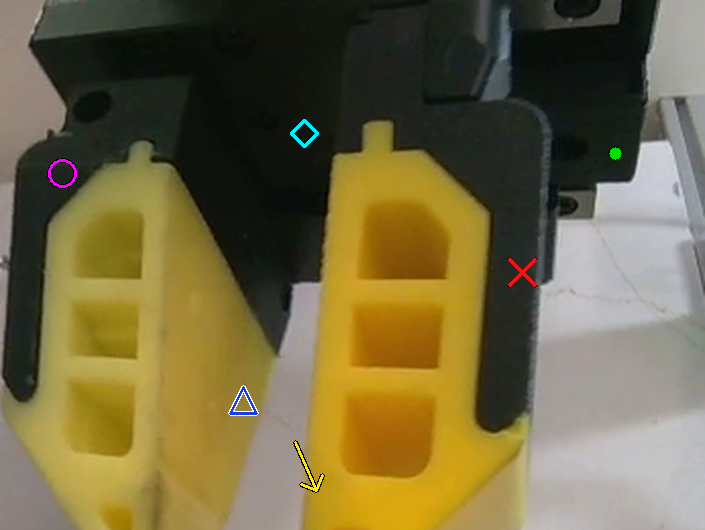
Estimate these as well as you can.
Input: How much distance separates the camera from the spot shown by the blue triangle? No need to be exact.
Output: 5 inches.
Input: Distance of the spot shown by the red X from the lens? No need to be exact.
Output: 4 inches.
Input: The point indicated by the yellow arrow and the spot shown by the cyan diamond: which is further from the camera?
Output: The spot shown by the cyan diamond.
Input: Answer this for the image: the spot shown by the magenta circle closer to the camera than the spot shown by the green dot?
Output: Yep.
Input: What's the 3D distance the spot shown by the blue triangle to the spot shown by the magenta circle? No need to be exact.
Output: 2 inches.
